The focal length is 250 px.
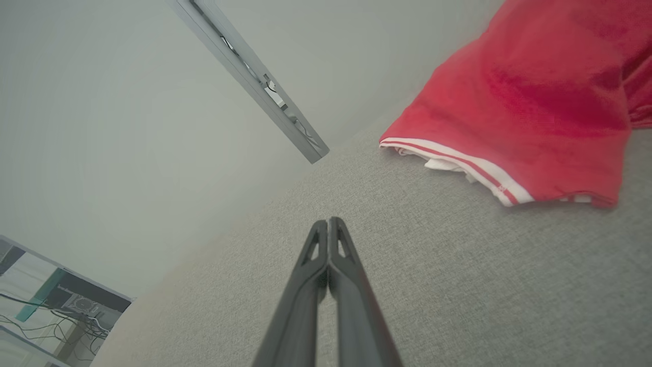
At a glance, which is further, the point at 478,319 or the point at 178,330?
the point at 178,330

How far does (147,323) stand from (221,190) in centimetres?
39.5

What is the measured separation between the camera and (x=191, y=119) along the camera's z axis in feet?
2.049

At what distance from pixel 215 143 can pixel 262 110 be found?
15.8 cm

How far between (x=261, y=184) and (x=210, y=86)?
11.47 inches

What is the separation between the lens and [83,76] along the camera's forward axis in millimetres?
542

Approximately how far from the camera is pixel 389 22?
55.2 cm

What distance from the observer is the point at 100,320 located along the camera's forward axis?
122.4 cm

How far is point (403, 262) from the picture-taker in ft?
0.599

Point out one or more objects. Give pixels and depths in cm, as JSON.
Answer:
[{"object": "garment", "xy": [530, 111], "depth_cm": 17.6}]

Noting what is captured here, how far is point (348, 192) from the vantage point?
0.283 metres

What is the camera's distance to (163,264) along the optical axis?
0.883 metres

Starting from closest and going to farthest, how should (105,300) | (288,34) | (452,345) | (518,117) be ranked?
(452,345)
(518,117)
(288,34)
(105,300)

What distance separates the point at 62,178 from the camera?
66.7 cm

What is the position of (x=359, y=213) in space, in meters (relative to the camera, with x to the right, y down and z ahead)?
(0.035, 0.031, 0.246)

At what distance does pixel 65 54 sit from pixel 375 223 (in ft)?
2.431

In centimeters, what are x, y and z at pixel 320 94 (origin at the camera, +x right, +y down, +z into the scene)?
(-1.0, -21.8, 62.5)

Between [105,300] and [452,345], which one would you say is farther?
[105,300]
